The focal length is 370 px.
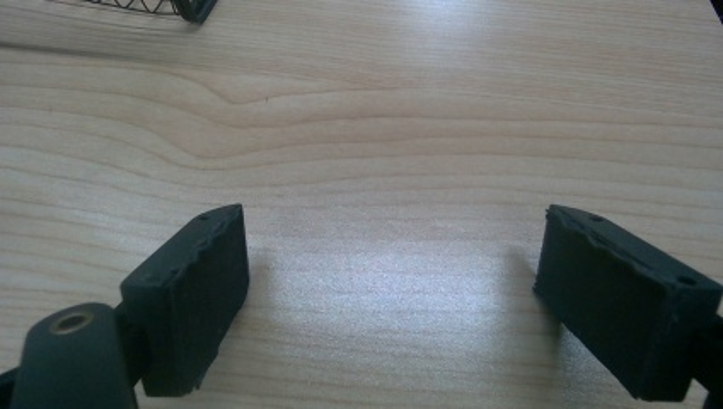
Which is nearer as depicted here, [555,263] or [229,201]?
[555,263]

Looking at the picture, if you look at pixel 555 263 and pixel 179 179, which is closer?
pixel 555 263

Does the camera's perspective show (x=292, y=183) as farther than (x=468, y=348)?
Yes

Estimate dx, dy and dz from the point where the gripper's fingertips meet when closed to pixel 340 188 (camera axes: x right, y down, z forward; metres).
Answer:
(-0.016, -0.012, 0.007)

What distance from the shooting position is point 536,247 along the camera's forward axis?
111mm

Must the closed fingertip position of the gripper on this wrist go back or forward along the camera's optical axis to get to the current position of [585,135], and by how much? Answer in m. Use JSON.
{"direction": "forward", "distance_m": 0.019}

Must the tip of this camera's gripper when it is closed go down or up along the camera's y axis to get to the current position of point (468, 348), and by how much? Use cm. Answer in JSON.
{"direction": "down", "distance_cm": 3.2}

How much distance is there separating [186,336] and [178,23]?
14.5cm

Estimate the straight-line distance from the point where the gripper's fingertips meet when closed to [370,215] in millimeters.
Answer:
7

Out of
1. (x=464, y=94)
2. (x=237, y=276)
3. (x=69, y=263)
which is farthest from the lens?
(x=464, y=94)

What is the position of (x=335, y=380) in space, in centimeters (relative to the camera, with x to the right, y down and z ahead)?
(-0.7, 4.5, 9.3)

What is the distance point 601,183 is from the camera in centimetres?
12.2

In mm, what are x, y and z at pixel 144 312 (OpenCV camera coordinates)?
(-36, 18, 62)

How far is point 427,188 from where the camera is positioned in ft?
0.394

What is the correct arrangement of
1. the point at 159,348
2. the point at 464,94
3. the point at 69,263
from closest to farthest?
the point at 159,348 < the point at 69,263 < the point at 464,94

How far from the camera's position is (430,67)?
146mm

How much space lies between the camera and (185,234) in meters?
0.077

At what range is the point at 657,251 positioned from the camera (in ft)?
0.214

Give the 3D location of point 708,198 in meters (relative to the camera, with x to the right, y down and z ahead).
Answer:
(0.113, -0.002, 0.119)

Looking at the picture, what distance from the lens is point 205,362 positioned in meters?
0.072

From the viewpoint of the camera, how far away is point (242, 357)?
96mm

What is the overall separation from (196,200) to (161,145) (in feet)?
0.090

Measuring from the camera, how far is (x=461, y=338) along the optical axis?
0.099 metres

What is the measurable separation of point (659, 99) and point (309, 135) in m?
0.132

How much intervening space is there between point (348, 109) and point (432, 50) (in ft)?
0.152

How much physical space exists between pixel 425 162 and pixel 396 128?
0.67 inches

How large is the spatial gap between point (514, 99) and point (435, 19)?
0.052 metres
